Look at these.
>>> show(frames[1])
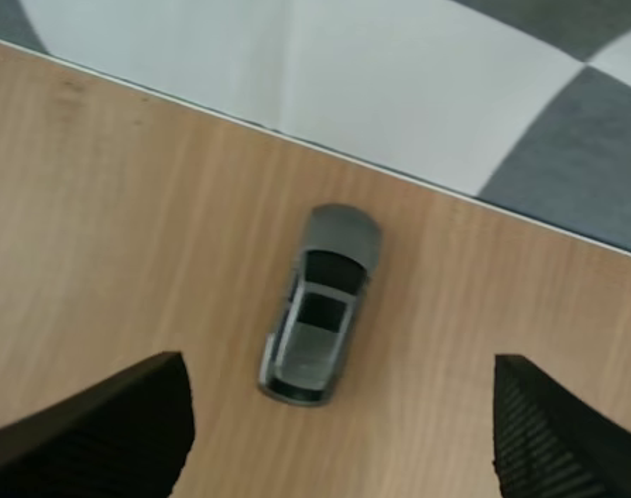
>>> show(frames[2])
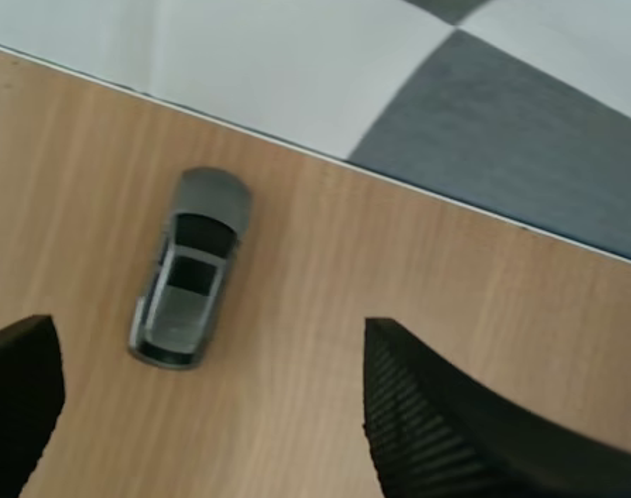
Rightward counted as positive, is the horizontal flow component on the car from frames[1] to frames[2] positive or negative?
negative
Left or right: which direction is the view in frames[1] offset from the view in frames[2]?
left
